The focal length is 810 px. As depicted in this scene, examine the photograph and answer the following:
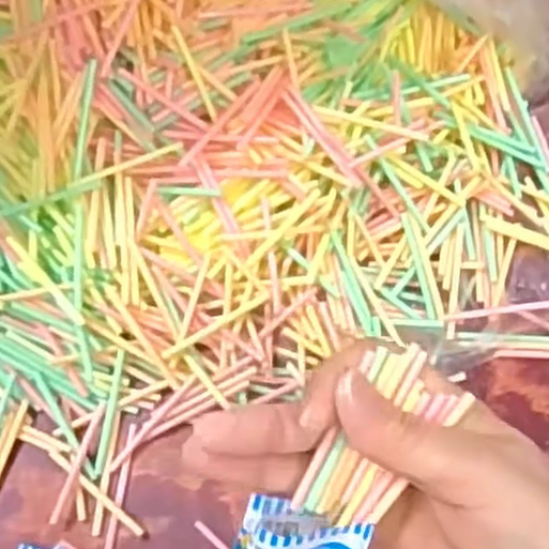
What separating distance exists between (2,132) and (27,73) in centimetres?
3.2

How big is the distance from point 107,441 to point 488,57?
0.939 feet

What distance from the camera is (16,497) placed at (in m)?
0.42

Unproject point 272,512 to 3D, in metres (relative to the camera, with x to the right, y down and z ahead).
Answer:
(0.000, 0.085, 0.292)

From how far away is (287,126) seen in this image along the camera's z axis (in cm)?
43.0

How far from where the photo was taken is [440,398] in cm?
28.3

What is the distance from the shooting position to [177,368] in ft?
1.39

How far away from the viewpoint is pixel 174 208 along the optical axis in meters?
0.43

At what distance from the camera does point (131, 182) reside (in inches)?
16.95

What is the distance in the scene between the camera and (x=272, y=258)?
42.3 cm

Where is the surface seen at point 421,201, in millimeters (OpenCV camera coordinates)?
(80, -40, 435)

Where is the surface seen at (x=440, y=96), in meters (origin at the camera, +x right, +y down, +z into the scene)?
(0.089, -0.094, 0.426)

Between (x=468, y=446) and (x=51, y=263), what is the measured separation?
25.2 centimetres

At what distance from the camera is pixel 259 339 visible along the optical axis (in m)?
0.42

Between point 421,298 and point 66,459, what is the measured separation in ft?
0.65

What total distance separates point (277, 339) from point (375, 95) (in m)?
0.14

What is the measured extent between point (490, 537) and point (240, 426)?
0.294 feet

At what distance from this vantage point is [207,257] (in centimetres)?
42.3
